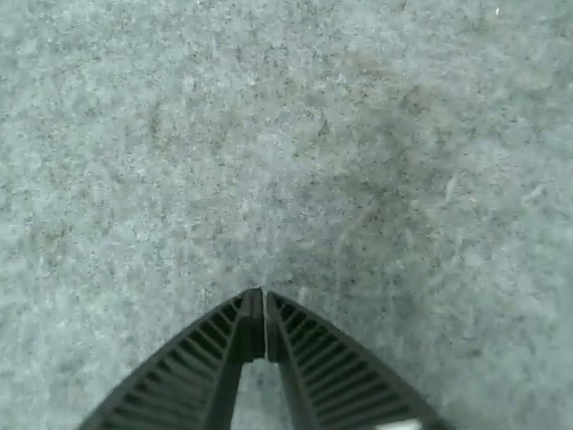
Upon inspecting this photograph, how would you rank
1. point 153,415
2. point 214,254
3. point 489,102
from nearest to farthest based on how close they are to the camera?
point 153,415
point 214,254
point 489,102

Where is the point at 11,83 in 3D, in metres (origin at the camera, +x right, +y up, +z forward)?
(-0.108, 0.052, 0.178)

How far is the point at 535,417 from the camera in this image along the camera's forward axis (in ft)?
0.477

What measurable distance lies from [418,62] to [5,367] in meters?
0.188

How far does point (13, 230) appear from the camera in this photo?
0.161 metres

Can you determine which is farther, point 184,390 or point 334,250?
point 334,250

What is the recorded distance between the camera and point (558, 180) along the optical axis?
171 mm

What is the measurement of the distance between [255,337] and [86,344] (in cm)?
6.5

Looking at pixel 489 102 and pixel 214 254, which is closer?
pixel 214 254

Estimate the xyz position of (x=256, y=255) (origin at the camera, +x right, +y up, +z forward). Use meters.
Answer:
(-0.011, -0.014, 0.160)

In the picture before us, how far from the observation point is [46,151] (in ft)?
0.558

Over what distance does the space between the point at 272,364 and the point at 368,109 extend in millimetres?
103

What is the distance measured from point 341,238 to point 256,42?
8.9cm

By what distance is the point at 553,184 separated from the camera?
0.170 m

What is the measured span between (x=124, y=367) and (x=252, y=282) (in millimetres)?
50

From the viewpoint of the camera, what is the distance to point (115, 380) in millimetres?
146

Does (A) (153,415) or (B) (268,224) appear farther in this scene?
(B) (268,224)

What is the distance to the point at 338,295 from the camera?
15.6cm

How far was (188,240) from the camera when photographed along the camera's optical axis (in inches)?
6.33

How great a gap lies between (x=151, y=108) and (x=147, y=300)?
0.243 ft

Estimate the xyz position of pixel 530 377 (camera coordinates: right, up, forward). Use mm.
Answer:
(82, -54, 149)

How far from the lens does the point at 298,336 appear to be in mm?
110

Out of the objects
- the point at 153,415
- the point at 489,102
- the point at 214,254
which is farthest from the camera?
the point at 489,102
